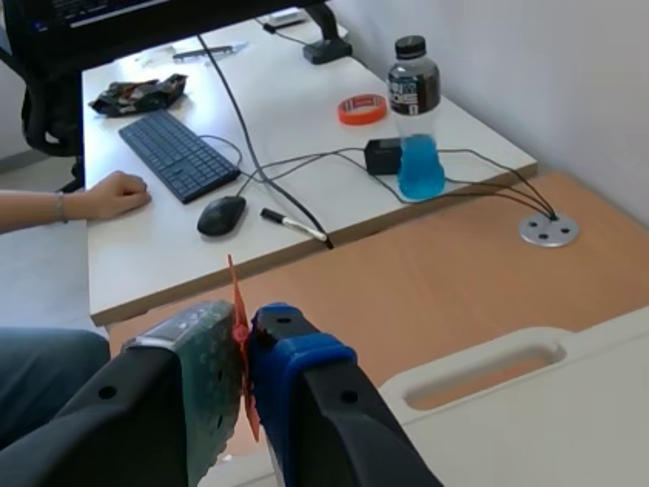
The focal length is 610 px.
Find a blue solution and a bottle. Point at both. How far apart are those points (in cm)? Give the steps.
Blue solution: pixel (421, 173), depth ≈ 87.8 cm
Bottle: pixel (413, 76), depth ≈ 76.8 cm
Difference in the image plane ≈ 10.4 cm
Depth difference = 87.8 − 76.8 = 11.0 cm
Distance = √(difference in the image plane² + depth difference²) = √(10.4² + 11.0²) = 15.1 cm
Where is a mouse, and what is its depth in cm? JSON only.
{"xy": [219, 219], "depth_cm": 92.2}
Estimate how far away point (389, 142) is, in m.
0.94
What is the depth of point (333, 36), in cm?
140.1
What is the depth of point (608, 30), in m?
0.70
